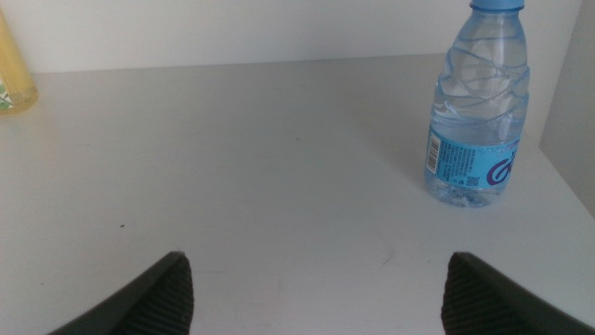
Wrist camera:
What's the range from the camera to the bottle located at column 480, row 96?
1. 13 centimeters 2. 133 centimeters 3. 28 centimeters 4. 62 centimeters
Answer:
3.
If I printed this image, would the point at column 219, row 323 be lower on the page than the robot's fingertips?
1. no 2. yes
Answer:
2.
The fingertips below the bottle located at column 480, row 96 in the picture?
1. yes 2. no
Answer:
1.
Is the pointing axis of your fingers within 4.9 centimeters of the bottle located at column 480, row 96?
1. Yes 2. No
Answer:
2.
